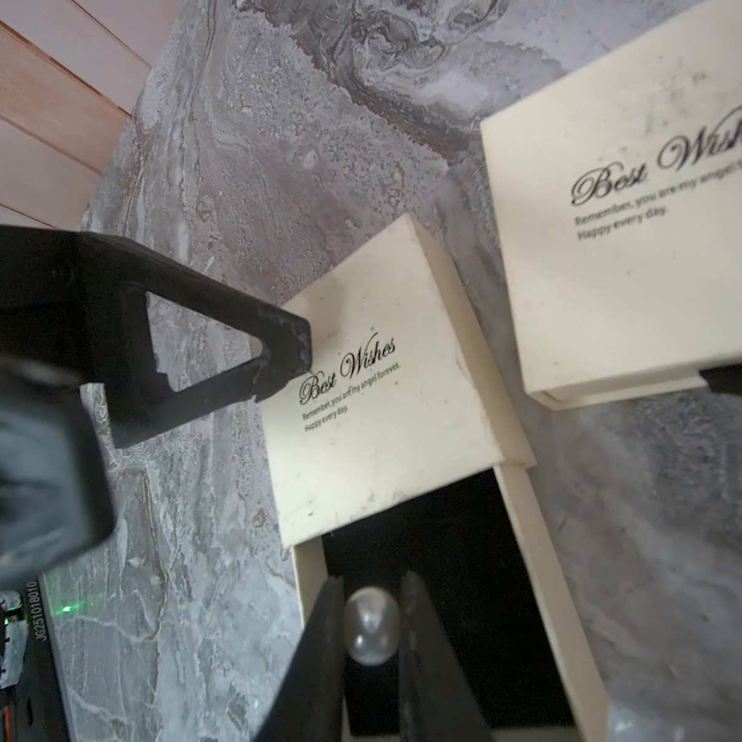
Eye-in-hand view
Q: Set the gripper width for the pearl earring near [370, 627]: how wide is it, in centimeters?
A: 1.1 cm
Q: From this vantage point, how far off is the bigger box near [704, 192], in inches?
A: 3.5 in
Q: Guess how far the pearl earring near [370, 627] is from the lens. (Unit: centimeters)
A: 7.9 cm
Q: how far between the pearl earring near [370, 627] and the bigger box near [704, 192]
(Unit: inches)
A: 4.3 in
